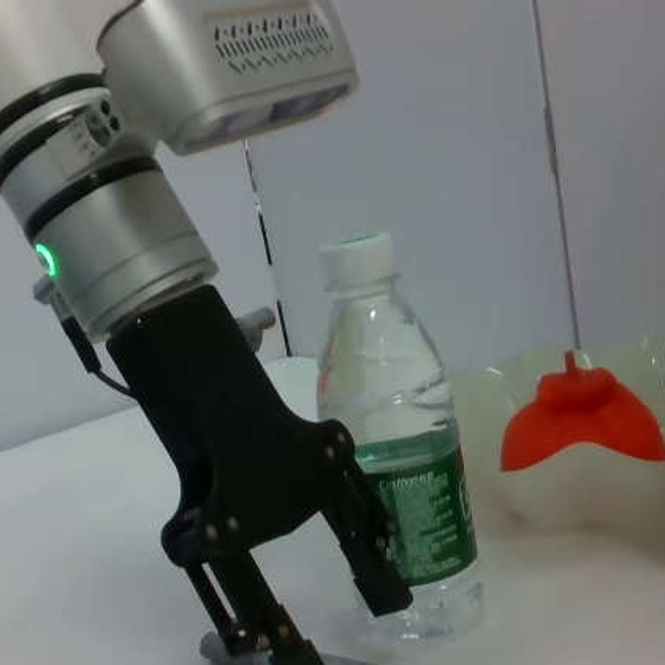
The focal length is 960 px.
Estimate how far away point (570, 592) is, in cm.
44.9
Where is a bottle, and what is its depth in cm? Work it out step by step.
Location: (382, 383)
Endpoints: (346, 243), (442, 633)
Span in the image = √((442 - 346)² + (633 - 243)²) = 402 px
Actual span ≈ 18.0 cm
Depth = focal length × actual span / span in the image = 960 × 18.0 / 402 = 43.0 cm
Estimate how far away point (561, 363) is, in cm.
64.2
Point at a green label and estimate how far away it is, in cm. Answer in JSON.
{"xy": [425, 497], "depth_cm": 41.4}
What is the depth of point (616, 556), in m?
0.47
